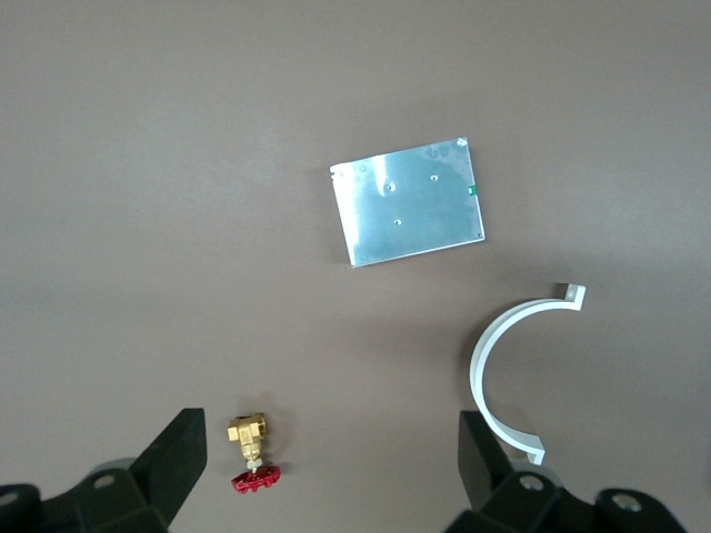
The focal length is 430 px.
What is the separation between the fingertips and the brass valve at [250, 449]?
(1) 23.1 cm
(2) 33.8 cm
2

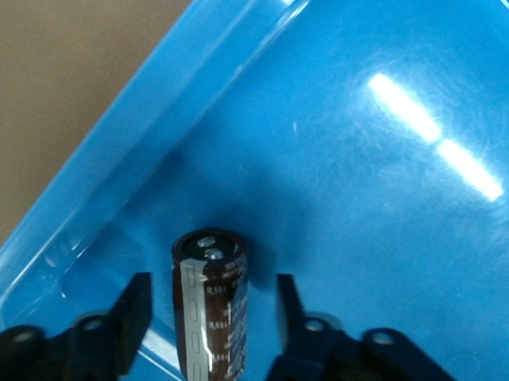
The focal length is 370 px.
What is the separation between the fingertips and the dark-brown electrolytic capacitor at [210, 313]?
(1) 3.1 cm
(2) 1.7 cm
(3) 5.5 cm
1

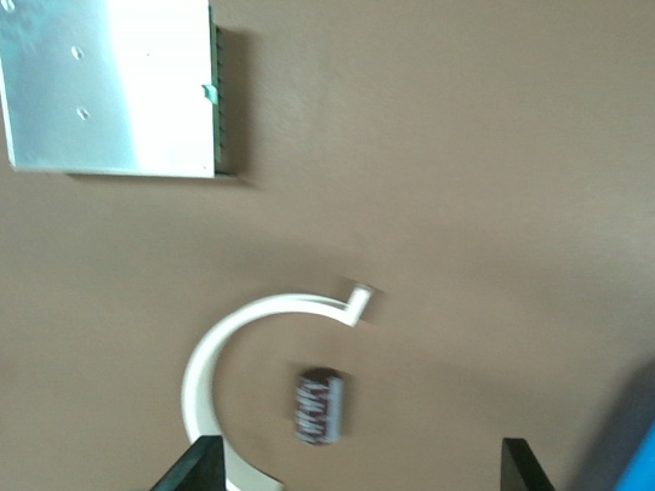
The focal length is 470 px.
What is the separation between the fingertips and the electrolytic capacitor at [319, 405]?
(1) 8.0 cm
(2) 15.9 cm
(3) 4.0 cm
(4) 31.6 cm
2

